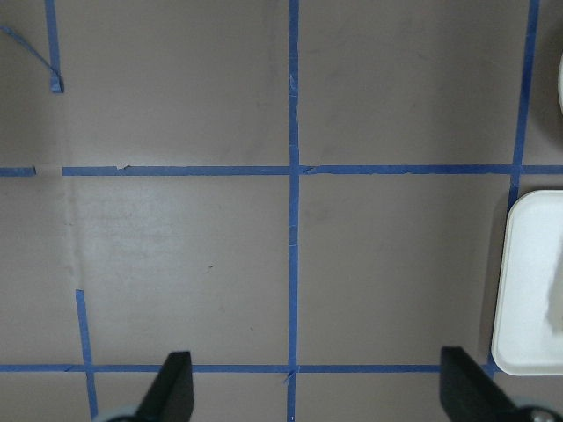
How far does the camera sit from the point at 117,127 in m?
0.427

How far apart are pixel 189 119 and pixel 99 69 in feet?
0.334

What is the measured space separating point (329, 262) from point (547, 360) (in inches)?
11.61

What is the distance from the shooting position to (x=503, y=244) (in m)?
0.457

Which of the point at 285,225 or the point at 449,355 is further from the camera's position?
the point at 285,225

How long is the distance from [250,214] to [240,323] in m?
0.131

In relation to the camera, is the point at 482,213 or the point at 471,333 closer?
the point at 482,213

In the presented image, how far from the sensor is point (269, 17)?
40.2cm

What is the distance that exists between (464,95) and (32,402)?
615 millimetres

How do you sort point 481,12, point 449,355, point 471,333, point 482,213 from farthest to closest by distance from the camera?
point 471,333 > point 482,213 > point 481,12 > point 449,355

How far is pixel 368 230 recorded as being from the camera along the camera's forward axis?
45.4cm

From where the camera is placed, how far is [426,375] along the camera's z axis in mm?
496

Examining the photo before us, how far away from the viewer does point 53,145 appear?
43.1 centimetres

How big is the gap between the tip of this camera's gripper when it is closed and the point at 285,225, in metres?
0.295

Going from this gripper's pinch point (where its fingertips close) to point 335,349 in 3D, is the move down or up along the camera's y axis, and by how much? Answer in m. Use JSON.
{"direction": "down", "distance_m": 0.106}

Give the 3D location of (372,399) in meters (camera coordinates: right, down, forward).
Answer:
(0.111, 0.232, 0.504)

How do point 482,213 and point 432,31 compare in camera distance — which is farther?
point 482,213

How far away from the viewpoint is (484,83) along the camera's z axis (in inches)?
16.38

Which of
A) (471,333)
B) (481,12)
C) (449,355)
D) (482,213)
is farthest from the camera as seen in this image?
(471,333)

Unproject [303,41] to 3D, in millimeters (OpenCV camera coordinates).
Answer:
(20, -170, 407)

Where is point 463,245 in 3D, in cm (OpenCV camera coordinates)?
(20.2, 3.7, 45.8)

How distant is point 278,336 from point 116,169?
26.3 cm

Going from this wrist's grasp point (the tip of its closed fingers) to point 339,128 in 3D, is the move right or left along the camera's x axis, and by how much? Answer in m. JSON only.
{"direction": "right", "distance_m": 0.047}

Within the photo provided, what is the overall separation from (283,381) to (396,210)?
0.247 m

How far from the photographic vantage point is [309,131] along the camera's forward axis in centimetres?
42.9

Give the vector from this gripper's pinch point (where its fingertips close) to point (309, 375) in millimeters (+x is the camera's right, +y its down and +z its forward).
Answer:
(20, 141, 336)

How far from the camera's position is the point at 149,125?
427 mm
